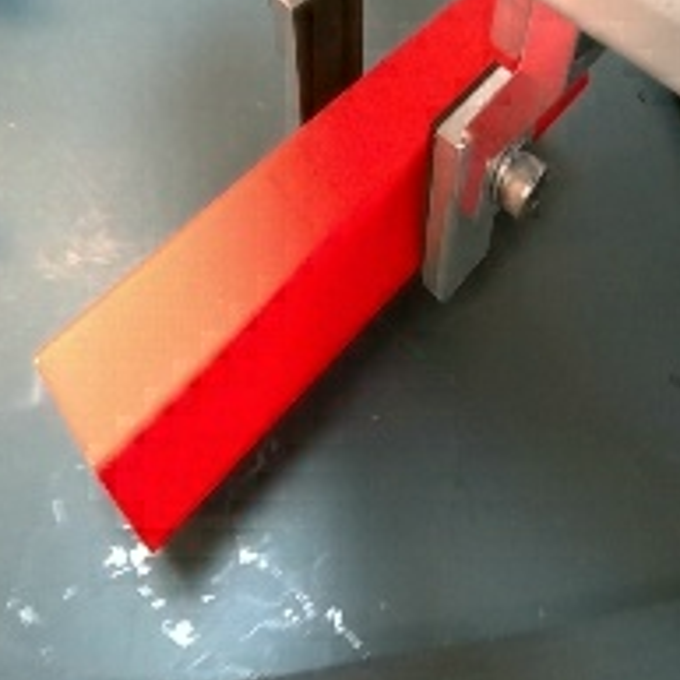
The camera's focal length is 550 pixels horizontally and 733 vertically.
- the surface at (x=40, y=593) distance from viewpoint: 12.7 centimeters
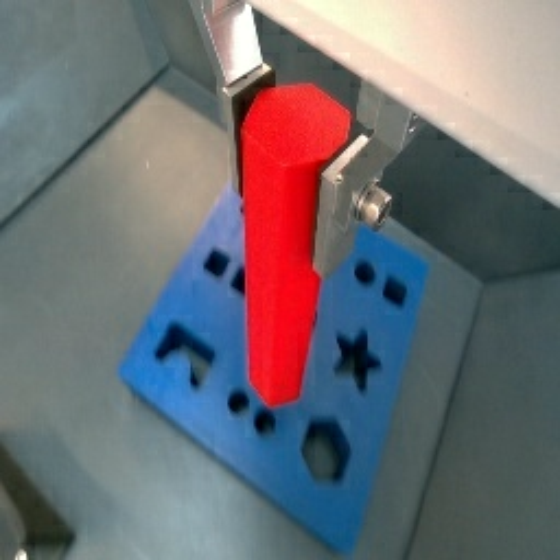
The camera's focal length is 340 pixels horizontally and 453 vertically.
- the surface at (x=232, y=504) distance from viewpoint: 31.4 centimeters
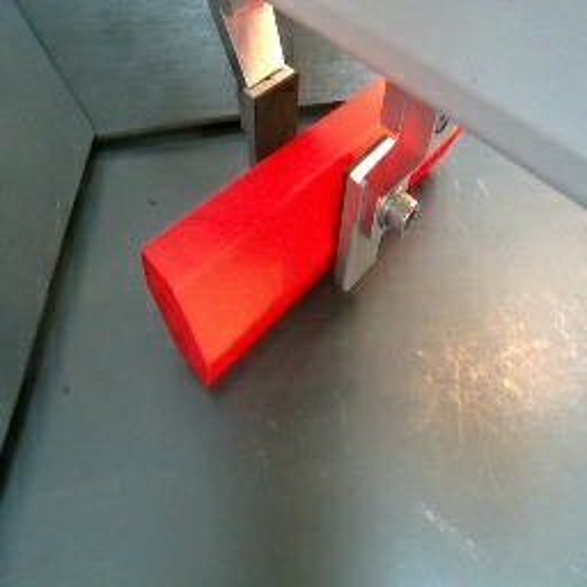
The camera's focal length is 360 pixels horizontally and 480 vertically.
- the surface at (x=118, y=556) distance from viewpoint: 10.3 centimeters
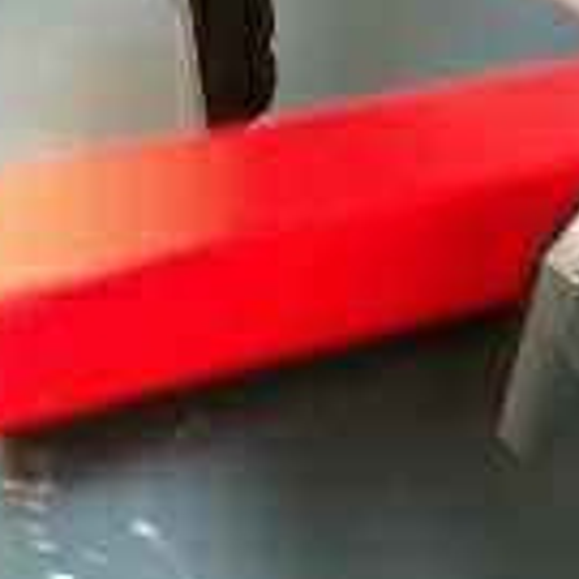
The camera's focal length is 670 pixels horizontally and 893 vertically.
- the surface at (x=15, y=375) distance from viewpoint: 12.9 centimeters
